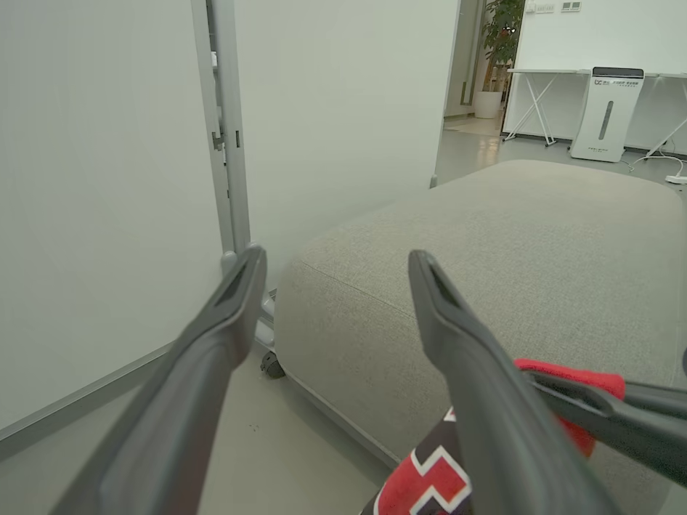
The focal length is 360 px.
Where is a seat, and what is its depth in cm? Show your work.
Location: (515, 232)
Edges: (278, 355), (685, 251)
Size in the image = sqrt((685 - 278)^2 + (355 - 251)^2) = 420 px
Real size ≈ 71.7 cm
Depth = focal length * real size / size in the image = 360 * 71.7 / 420 = 61.5 cm
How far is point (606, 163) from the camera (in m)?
2.59
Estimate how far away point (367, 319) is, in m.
0.47
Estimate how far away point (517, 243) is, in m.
0.54
